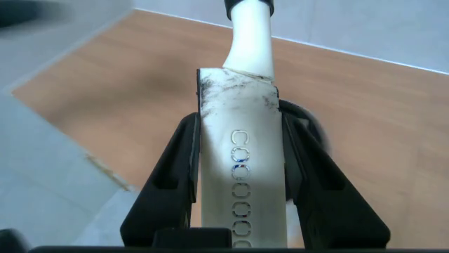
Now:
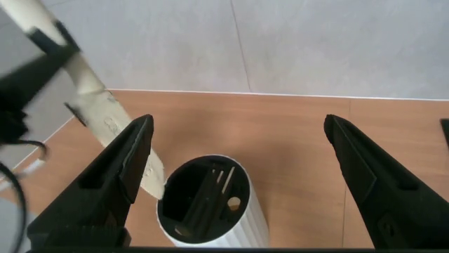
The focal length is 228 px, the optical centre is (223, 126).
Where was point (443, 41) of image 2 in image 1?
out of view
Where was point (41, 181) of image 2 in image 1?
[60, 97]
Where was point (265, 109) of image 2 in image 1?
[321, 67]
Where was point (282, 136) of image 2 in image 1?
[338, 101]
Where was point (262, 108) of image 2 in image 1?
[317, 65]
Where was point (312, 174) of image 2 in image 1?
[370, 151]
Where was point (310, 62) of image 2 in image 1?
[404, 13]
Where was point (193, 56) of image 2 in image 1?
out of view
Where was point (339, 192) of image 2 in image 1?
[403, 180]
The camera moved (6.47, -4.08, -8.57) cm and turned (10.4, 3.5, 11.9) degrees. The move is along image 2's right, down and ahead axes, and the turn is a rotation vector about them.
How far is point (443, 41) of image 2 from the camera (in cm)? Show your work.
Match in image 1: out of view, so can't triangulate
Estimated depth ≈ 48.3 cm
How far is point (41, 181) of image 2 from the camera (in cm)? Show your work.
Match in image 1: (60, 97)
Lens distortion: small
Corrected for the turn = (60, 97) rotated by (-10.4, -3.5, -11.9) degrees = (38, 175)
Disparity in y = 175 − 181 = -6 px, too small to triangulate
Estimated depth ≈ 81.4 cm
